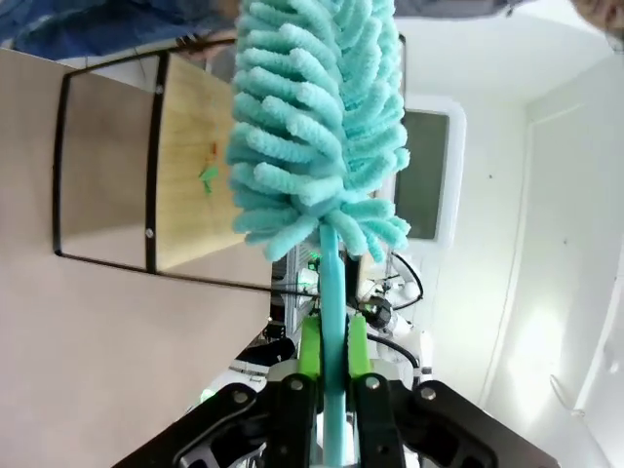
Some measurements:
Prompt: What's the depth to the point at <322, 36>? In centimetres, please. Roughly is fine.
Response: 11

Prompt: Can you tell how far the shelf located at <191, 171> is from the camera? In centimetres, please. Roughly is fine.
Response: 33

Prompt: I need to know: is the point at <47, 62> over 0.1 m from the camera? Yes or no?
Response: Yes

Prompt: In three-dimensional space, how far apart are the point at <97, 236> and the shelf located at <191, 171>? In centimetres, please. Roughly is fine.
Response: 18

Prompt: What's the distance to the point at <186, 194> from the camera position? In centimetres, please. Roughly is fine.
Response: 33

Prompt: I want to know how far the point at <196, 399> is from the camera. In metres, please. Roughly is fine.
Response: 0.69

